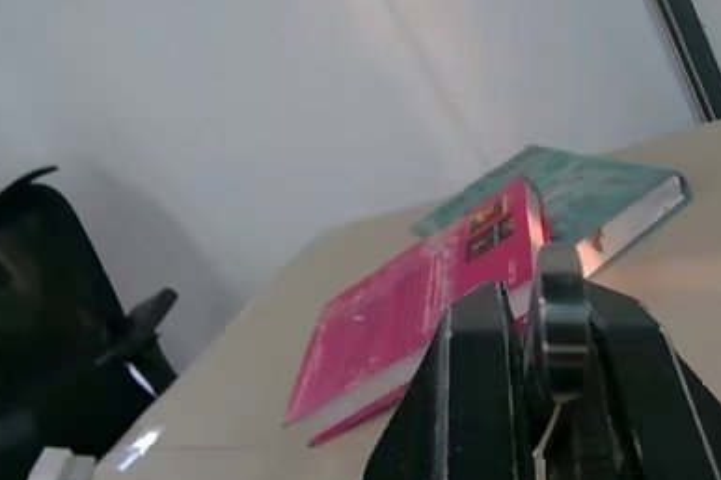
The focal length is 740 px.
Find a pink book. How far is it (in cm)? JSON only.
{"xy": [375, 330], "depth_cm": 57.9}
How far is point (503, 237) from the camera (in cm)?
54.1
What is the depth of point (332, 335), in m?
0.63
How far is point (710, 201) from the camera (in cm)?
55.7
